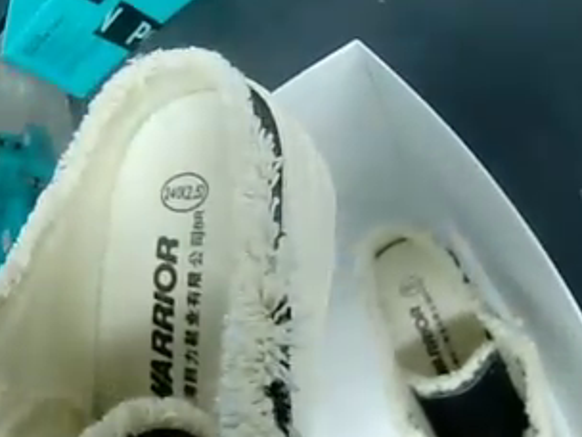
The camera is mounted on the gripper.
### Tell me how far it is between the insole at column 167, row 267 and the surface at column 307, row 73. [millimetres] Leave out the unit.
134

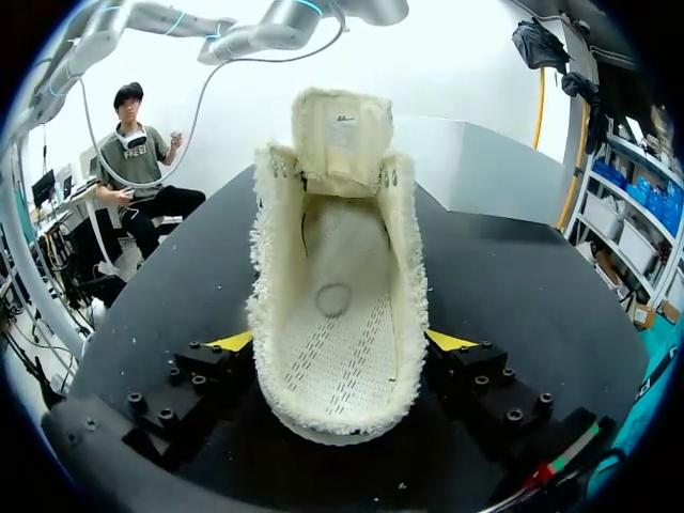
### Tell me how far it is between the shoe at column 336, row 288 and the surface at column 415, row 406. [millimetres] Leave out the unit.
92

